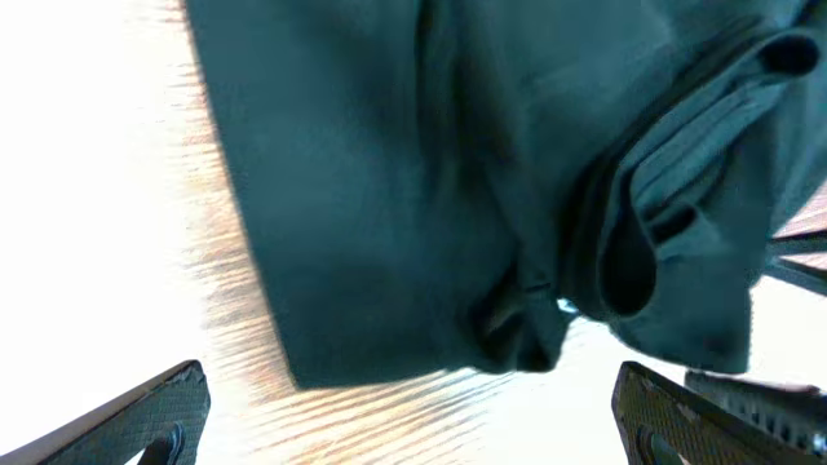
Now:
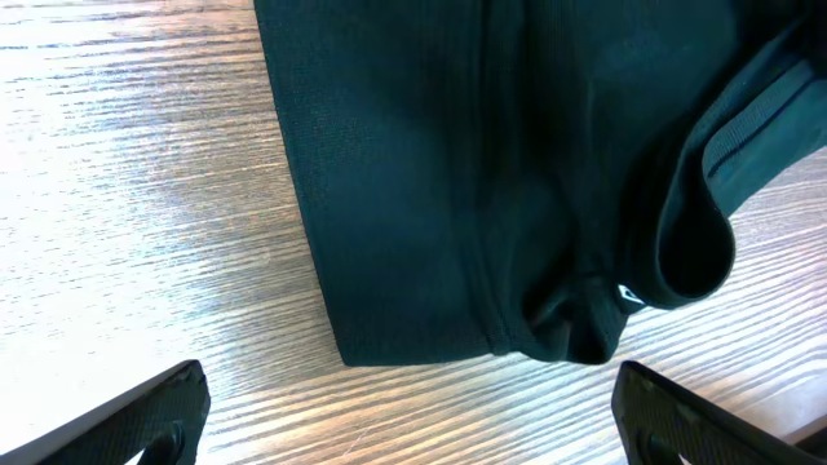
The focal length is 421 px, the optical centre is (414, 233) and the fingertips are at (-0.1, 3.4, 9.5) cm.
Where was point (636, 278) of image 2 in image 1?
[578, 291]
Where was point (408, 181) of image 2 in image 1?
[351, 202]
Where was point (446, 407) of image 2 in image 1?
[404, 424]
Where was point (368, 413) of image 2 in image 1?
[327, 435]
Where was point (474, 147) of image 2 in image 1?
[414, 169]
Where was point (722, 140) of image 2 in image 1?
[651, 165]
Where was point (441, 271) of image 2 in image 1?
[388, 291]
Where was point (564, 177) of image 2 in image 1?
[501, 198]
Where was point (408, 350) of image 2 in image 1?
[362, 370]
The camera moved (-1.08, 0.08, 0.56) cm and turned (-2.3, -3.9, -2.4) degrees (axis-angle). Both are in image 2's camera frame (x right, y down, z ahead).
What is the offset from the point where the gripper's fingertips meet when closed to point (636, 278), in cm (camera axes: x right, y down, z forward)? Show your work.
Match in image 1: (578, 291)
Lens distortion: small
Without the rotation = (578, 291) rotated by (2.3, 3.9, 2.4) degrees = (609, 283)
Parallax in x = 609 - 636 = -27 px
Pixels from centre = 609 - 414 = 195 px
Depth = (focal length * move right - pixels from centre * move ahead) / parallax = (421 * (-1.08) - 195 * 0.56) / (-27) = (-454.68 - 109.2) / (-27) = -563.88 / (-27) = 20.9 cm
Right of the camera = (x - centre x) * depth / focal length = (636 - 414) * 20.9 / 421 = 11.0 cm
Down from the camera = (y - centre y) * depth / focal length = (278 - 233) * 20.9 / 421 = 2.2 cm
From the fingertips = (right, down, depth) - fingertips = (11.0, 2.2, 20.9) - (-0.1, 3.4, 9.5) = (11.1, -1.2, 11.4) cm
Is that point where the fingertips would close? no
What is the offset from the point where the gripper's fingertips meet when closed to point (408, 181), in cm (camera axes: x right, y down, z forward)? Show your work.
Match in image 1: (351, 202)
Lens distortion: small
Without the rotation = (351, 202) rotated by (2.3, 3.9, 2.4) degrees = (382, 183)
Parallax in x = 382 - 408 = -26 px
Pixels from centre = 382 - 414 = -32 px
Depth = (focal length * move right - pixels from centre * move ahead) / parallax = (421 * (-1.08) - (-32) * 0.56) / (-26) = (-454.68 - (-17.92)) / (-26) = -436.76 / (-26) = 16.8 cm
Right of the camera = (x - centre x) * depth / focal length = (408 - 414) * 16.8 / 421 = -0.2 cm
Down from the camera = (y - centre y) * depth / focal length = (181 - 233) * 16.8 / 421 = -2.1 cm
From the fingertips = (right, down, depth) - fingertips = (-0.2, -2.1, 16.8) - (-0.1, 3.4, 9.5) = (-0.1, -5.5, 7.3) cm
Is that point where the fingertips would close? no
